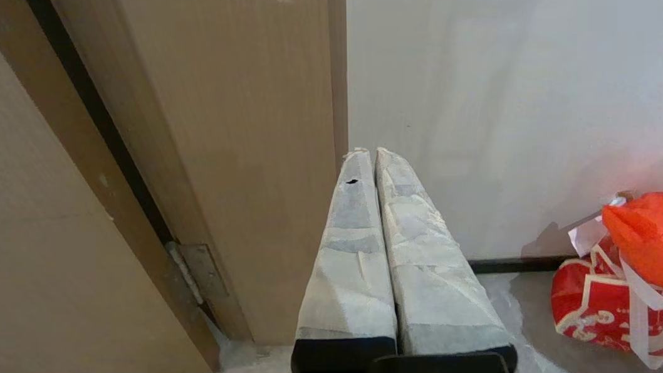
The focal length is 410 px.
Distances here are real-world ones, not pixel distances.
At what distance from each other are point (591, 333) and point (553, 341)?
0.383 ft

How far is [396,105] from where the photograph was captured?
60.4 centimetres

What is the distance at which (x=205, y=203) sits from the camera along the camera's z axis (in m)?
0.52

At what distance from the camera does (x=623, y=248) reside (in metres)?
0.65

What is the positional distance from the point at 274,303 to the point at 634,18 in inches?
26.26

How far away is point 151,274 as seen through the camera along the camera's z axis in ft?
1.76

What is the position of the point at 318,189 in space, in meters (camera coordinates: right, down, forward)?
(-0.016, 0.004, 0.499)

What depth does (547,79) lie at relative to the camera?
1.904 ft

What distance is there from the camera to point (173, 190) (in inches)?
19.98

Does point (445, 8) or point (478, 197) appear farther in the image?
point (478, 197)

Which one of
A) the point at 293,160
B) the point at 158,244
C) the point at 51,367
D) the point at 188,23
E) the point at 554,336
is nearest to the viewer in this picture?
the point at 188,23

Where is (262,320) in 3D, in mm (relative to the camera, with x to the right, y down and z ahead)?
(-124, 242, 740)

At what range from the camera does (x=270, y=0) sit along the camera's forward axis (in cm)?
33.9

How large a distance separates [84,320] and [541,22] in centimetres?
76.0

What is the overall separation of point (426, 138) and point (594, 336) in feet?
1.56

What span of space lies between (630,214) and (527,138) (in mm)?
215

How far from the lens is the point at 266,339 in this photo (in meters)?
0.80

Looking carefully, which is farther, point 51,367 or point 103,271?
point 51,367

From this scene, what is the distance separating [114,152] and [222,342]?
1.643ft

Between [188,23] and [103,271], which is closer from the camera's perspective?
[188,23]

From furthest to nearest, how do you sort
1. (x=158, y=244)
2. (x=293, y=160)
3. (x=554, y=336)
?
(x=554, y=336) > (x=158, y=244) > (x=293, y=160)

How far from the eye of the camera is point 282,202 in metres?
0.52

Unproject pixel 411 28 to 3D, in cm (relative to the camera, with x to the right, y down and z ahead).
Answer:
(10.3, -20.3, 52.0)
